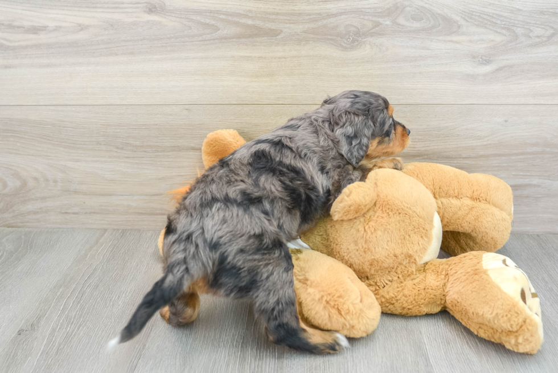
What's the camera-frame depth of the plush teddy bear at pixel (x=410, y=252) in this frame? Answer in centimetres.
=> Close to 56.5 centimeters.
